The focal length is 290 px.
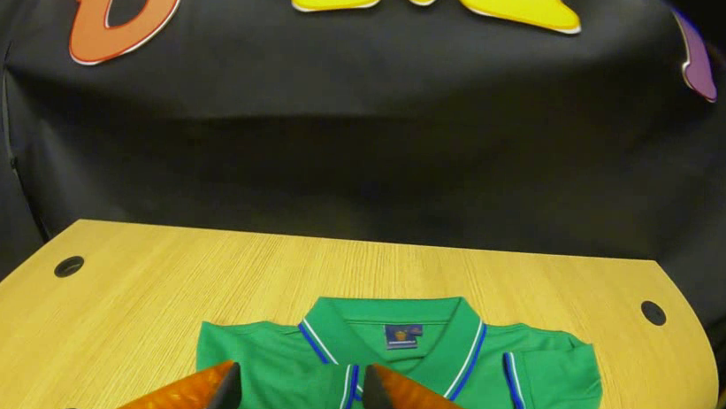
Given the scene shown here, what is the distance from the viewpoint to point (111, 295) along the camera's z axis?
0.196m

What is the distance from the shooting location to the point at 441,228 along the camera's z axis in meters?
0.386

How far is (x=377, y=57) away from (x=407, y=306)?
30.0 centimetres

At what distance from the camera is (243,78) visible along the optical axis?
0.292 meters

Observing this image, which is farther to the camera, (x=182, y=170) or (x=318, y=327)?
(x=182, y=170)

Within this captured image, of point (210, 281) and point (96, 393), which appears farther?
point (210, 281)

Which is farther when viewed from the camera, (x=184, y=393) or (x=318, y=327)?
(x=318, y=327)

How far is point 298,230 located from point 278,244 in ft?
0.201

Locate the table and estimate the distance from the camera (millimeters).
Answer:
(126, 298), 198 millimeters

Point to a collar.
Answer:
(393, 335)

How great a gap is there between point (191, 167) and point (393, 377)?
38.0 cm

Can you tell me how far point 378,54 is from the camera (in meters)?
0.284

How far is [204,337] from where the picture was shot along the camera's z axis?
0.587 feet

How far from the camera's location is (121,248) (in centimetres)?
27.4

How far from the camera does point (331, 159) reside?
34.3 cm

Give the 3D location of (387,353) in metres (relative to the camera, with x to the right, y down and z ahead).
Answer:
(0.026, 0.133, 0.199)

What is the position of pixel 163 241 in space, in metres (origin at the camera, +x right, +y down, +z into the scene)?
(-0.263, 0.048, 0.304)

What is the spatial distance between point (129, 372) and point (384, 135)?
372mm

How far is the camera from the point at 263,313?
22.4cm
